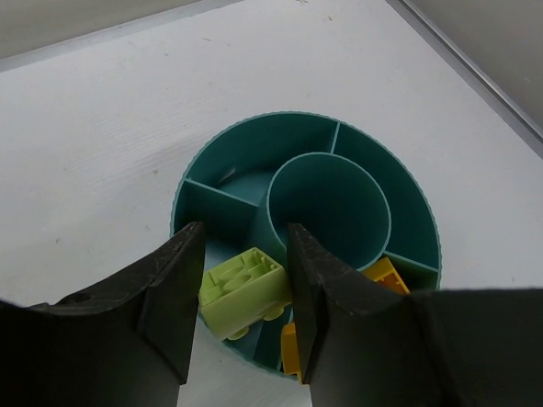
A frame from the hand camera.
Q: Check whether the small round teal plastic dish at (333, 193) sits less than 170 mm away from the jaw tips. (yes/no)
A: Yes.
